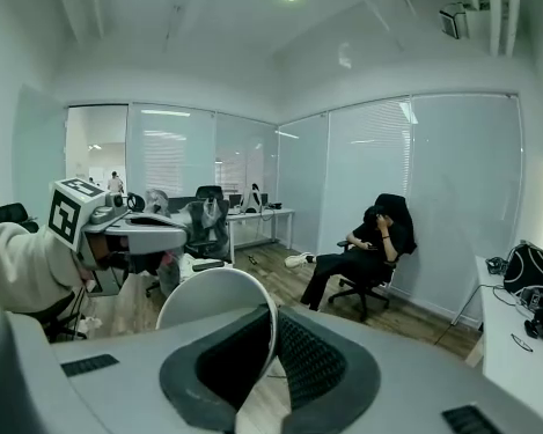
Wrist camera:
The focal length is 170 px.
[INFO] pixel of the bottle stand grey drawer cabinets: Not found
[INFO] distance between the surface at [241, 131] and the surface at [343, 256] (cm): 255
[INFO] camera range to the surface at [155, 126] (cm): 206
